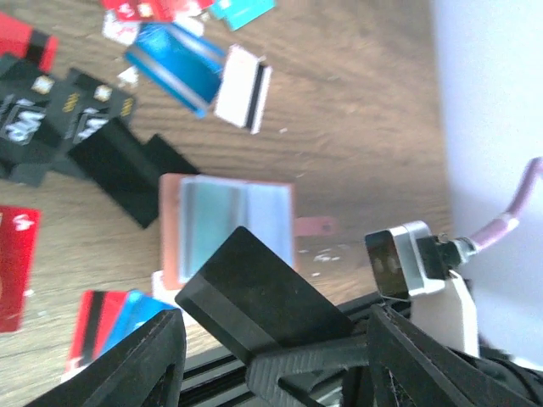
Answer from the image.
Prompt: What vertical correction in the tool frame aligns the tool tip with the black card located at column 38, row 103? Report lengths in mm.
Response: Up: 38 mm

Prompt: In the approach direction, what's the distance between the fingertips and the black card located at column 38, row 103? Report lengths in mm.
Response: Approximately 181 mm

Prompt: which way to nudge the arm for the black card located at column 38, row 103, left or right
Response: Left

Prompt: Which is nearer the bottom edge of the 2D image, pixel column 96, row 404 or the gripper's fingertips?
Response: Pixel column 96, row 404

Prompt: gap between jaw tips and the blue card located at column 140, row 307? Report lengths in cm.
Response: Approximately 22.4 cm

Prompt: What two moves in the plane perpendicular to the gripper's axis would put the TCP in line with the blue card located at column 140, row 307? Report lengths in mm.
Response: Left: 115 mm, down: 124 mm

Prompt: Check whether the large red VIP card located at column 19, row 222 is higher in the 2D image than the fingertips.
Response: Yes

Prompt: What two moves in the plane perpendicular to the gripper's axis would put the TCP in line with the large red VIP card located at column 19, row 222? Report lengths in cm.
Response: Left: 18.1 cm, down: 3.7 cm

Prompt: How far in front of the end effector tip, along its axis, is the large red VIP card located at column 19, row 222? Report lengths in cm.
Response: Approximately 13.4 cm

